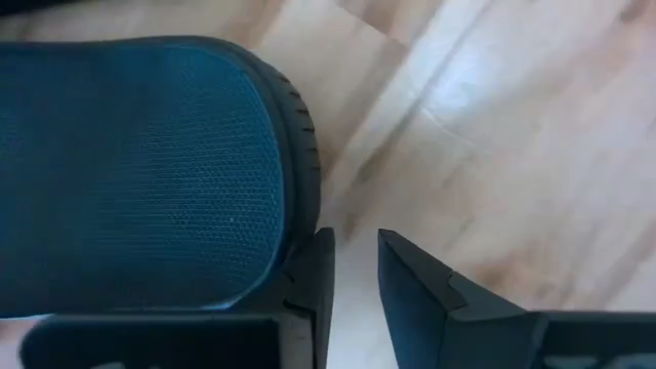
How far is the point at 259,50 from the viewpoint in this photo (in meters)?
0.114

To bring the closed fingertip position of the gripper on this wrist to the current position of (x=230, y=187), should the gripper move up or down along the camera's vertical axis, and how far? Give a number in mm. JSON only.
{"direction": "up", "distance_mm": 19}

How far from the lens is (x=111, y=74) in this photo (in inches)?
3.76

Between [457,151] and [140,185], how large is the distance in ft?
0.320

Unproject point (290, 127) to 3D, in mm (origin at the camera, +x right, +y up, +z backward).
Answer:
(-11, 16, -90)

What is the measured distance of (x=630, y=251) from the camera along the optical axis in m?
0.101

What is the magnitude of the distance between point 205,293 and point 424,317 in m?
0.060

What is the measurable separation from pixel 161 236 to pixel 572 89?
13.0 centimetres

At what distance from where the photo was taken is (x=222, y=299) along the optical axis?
0.092m

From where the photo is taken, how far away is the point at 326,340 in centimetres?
8.1

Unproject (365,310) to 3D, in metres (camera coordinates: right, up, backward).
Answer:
(0.012, -0.043, -0.115)

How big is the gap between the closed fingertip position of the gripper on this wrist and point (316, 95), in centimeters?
5.2

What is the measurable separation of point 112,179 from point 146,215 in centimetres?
1.6

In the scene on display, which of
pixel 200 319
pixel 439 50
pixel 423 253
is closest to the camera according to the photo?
pixel 200 319

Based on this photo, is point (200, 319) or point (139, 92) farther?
point (139, 92)

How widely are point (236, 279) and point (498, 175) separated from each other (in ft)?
0.281

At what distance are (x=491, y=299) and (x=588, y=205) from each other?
2.58 inches

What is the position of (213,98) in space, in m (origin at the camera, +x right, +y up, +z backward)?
(-0.032, 0.024, -0.090)

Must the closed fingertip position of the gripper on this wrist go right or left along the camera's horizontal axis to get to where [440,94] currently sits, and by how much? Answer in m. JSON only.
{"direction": "right", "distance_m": 0.025}

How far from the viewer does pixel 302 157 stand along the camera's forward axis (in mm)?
93

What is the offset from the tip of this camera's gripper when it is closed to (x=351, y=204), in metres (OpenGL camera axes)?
(-0.003, 0.013, -0.004)

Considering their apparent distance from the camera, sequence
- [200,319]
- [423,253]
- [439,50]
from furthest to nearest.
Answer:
[439,50] > [423,253] > [200,319]

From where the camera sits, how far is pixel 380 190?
0.111 metres

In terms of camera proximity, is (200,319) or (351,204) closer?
(200,319)

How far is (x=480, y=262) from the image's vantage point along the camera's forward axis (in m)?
0.108

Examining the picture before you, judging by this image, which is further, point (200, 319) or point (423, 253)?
point (423, 253)

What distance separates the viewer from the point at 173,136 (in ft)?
0.309
